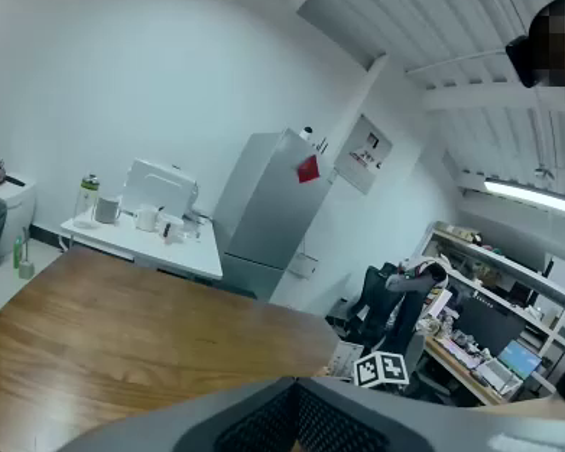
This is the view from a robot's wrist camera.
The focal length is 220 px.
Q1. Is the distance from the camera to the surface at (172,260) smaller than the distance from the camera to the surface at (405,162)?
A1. Yep.

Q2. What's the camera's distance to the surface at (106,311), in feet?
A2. 1.3 feet.

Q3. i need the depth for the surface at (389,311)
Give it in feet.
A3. 6.1 feet.

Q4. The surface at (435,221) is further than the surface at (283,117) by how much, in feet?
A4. 3.0 feet.

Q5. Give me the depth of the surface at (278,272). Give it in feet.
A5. 5.3 feet.

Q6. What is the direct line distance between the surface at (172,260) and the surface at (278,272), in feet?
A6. 3.2 feet.

